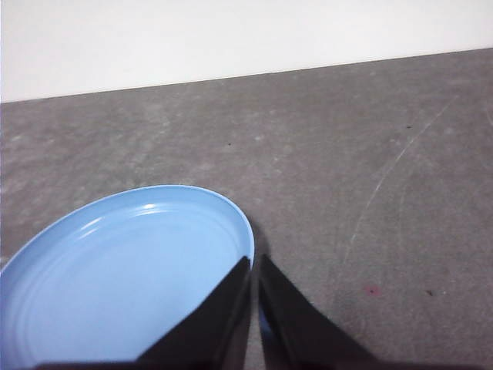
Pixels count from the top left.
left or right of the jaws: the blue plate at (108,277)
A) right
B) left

B)

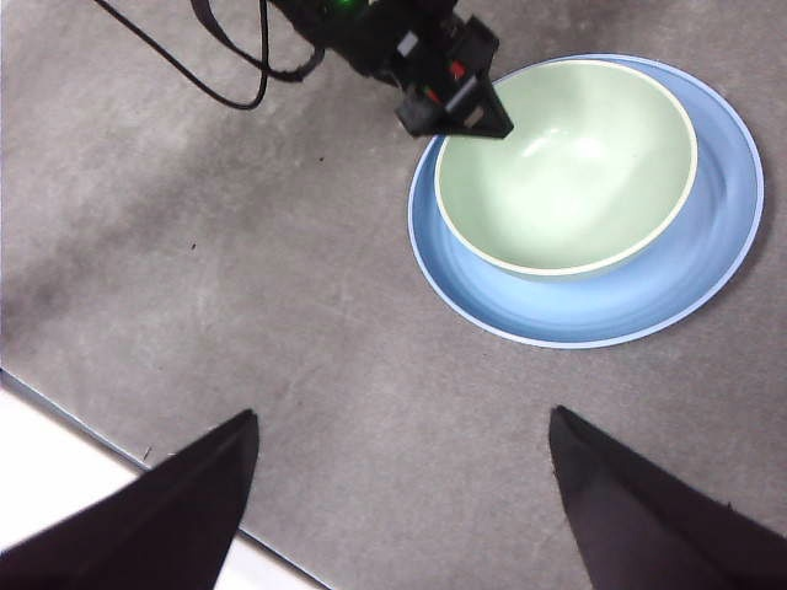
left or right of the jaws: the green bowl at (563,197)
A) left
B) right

B)

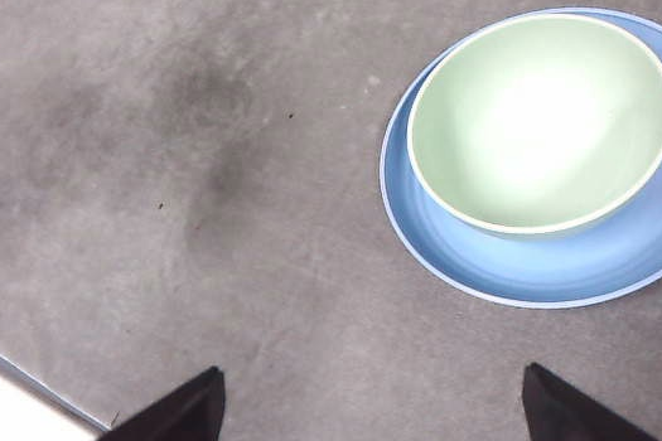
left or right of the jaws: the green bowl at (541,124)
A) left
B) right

B)

